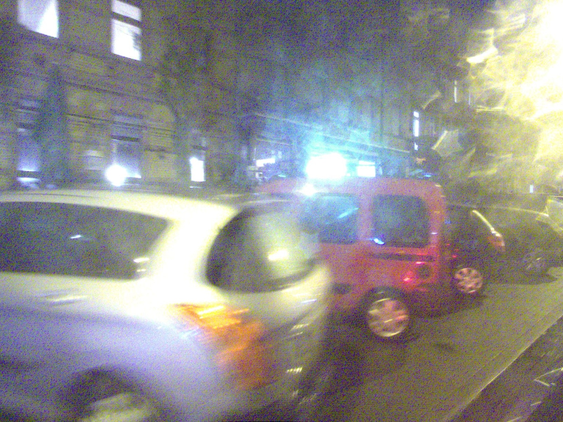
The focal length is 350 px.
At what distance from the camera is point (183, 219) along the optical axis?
1812 mm

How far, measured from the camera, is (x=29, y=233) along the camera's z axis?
6.76 feet

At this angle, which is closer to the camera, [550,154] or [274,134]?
[274,134]

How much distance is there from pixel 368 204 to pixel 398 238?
0.47 meters

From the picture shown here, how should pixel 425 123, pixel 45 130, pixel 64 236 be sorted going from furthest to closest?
pixel 425 123, pixel 45 130, pixel 64 236

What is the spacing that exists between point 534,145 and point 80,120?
152 ft

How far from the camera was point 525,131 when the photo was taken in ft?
127

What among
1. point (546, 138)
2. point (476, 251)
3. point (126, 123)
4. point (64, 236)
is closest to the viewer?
point (64, 236)

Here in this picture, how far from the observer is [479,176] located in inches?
827

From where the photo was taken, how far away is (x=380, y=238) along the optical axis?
384 centimetres

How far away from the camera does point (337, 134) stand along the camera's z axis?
17382mm

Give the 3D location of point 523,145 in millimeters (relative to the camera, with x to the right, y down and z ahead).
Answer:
(25879, -6764, 38654)

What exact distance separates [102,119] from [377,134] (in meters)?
15.0

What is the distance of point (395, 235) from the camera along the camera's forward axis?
3.85 metres

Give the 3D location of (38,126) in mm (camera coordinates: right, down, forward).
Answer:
(-5579, -1876, 7756)

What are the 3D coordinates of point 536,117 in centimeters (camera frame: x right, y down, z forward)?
(3025, -1065, 4285)

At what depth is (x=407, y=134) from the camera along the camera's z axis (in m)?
22.2

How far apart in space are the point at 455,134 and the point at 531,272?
53.9ft

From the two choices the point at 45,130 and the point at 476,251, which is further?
the point at 45,130

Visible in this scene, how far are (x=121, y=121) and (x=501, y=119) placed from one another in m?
35.6

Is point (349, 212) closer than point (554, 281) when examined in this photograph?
Yes

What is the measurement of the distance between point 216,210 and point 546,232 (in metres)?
8.39

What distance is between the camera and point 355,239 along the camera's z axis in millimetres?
3912
